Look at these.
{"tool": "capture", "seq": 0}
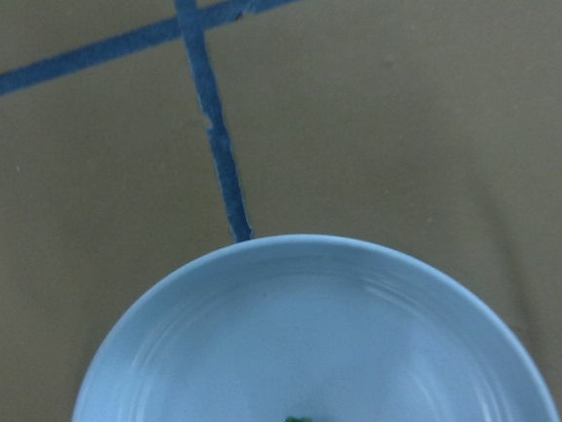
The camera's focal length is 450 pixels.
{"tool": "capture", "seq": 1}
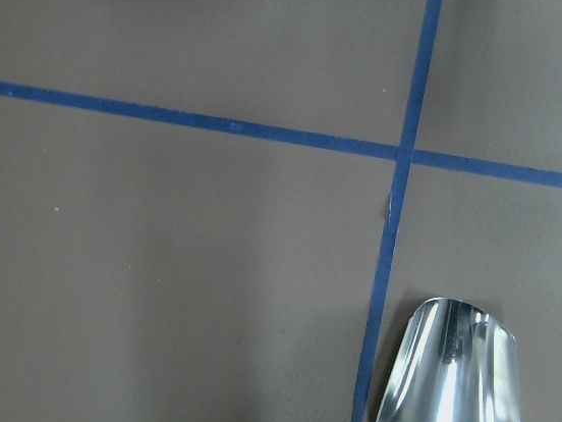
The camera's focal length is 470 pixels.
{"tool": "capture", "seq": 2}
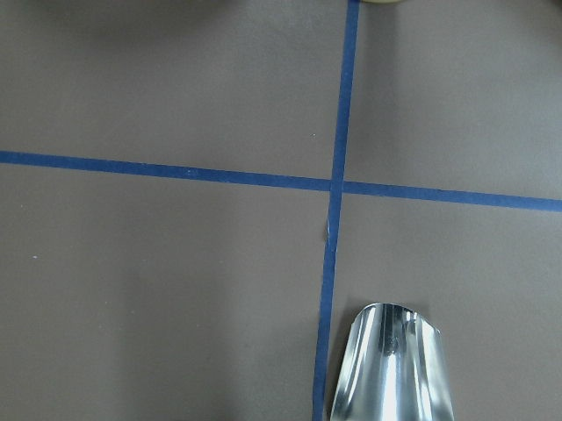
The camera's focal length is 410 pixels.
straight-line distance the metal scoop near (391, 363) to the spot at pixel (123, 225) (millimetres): 244
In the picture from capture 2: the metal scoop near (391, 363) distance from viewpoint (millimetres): 325
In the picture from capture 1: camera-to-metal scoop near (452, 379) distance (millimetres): 324
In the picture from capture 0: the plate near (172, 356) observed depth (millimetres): 199
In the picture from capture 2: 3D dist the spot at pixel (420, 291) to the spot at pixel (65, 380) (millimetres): 302
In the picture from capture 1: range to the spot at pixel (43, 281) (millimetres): 345
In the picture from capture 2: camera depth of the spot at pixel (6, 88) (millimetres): 331
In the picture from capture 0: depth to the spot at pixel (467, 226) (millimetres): 189
